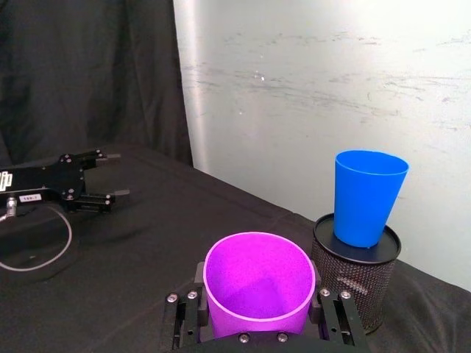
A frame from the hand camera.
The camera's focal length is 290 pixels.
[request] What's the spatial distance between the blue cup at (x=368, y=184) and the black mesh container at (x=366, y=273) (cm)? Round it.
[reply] Around 8 centimetres.
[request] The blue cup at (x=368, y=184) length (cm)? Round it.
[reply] around 9 centimetres
